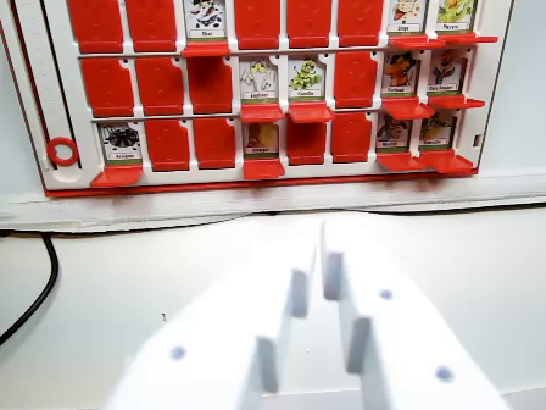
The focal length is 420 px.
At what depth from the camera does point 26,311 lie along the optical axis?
26.9 centimetres

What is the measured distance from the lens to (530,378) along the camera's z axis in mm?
279

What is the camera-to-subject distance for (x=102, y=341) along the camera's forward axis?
0.273 metres

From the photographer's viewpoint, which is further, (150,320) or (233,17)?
(150,320)

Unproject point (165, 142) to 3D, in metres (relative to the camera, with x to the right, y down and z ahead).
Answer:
(-0.072, -0.042, 0.279)

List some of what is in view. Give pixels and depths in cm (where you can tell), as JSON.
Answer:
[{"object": "red ring slider", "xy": [62, 149]}, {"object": "black cable", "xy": [6, 332]}, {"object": "seventh card", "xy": [407, 9], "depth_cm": 26.1}]

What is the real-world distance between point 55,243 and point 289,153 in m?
0.175

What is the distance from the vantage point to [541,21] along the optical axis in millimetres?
300

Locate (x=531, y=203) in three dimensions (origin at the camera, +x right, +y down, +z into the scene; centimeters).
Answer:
(19.9, -0.2, 32.7)

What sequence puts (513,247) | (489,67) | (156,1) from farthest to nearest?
(513,247) → (489,67) → (156,1)

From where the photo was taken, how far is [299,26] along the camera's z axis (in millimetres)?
252

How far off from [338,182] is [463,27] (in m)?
0.129

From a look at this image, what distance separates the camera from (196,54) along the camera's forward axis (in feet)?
0.798

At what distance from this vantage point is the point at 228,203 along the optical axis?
0.300 metres

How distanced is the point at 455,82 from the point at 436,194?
81 mm

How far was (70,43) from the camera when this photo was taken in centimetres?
24.5

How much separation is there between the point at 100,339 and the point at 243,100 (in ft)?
0.589

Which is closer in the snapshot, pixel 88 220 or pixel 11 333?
pixel 11 333
